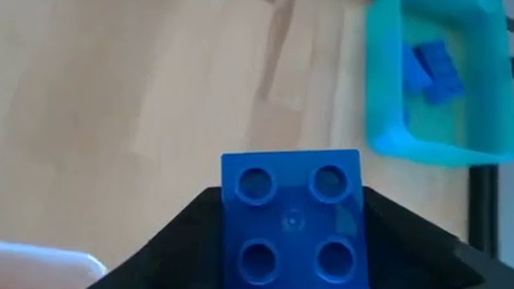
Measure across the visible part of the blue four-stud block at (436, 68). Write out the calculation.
True size ≈ 6.3 cm
Edges: (428, 43), (447, 100)
Apparent size = sqrt((447 - 428)^2 + (100 - 43)^2) = 60 px
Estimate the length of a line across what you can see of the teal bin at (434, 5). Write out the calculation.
True size ≈ 14.0 cm
Edges: (367, 63), (509, 63)
Apparent size = 509 - 367 = 142 px
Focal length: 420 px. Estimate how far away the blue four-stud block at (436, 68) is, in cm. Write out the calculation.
Distance = focal length * true size / apparent size = 420 * 6.3 / 60 = 44.1 cm
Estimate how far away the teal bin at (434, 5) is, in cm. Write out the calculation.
Distance = focal length * true size / apparent size = 420 * 14.0 / 142 = 41.4 cm
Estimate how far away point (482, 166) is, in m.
0.43
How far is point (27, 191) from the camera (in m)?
0.31
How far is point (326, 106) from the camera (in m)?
0.41
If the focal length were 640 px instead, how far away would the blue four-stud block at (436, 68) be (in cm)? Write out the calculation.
Distance = focal length * true size / apparent size = 640 * 6.3 / 60 = 67.2 cm
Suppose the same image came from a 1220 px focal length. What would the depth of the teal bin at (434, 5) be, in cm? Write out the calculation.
Distance = focal length * true size / apparent size = 1220 * 14.0 / 142 = 120.3 cm
